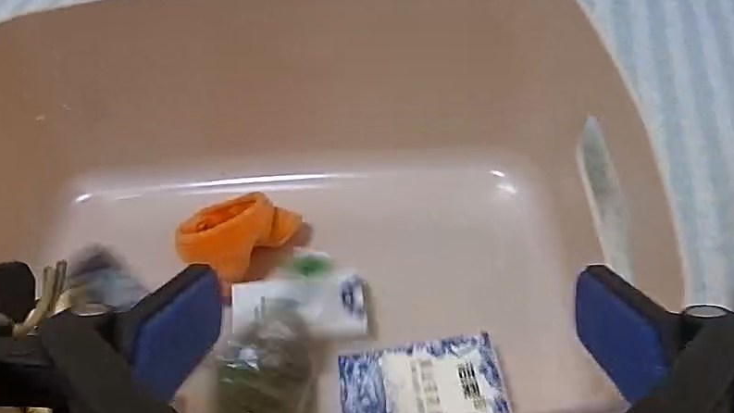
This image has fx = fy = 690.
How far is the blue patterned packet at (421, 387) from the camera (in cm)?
26.9
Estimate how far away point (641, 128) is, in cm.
22.3
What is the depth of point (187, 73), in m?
0.326
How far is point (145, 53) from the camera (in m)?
0.317
